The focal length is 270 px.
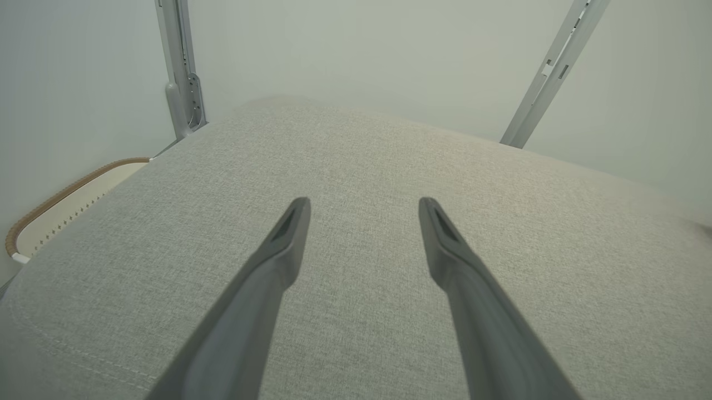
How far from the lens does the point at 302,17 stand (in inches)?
27.85

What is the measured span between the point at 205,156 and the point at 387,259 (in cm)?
24.5

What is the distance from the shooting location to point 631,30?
1.948ft

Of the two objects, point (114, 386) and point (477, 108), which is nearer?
point (114, 386)

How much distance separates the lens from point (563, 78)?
0.68 meters

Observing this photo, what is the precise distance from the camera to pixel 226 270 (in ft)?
0.69

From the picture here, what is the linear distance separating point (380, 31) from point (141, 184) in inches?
25.67

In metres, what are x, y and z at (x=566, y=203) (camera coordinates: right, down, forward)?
(0.278, 0.017, 0.353)

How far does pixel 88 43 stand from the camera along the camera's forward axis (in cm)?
47.5

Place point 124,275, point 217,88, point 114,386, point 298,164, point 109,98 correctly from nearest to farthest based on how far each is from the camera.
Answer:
point 114,386 < point 124,275 < point 298,164 < point 109,98 < point 217,88

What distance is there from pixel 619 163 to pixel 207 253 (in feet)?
3.47

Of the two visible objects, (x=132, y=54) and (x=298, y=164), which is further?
(x=132, y=54)

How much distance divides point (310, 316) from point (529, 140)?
0.84 meters

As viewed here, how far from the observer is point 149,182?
27.7 centimetres

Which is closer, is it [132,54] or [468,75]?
[132,54]

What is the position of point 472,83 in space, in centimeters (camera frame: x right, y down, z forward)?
(31.4, -29.1, 72.9)

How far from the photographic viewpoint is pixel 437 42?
0.69 m

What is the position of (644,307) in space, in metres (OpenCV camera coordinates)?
(0.275, 0.112, 0.243)

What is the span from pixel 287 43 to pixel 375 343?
2.593ft

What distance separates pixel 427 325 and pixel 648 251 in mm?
307

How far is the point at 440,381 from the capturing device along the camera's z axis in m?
0.18

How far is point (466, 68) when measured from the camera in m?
0.71

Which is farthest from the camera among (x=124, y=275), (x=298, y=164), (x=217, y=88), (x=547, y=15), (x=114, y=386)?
(x=217, y=88)
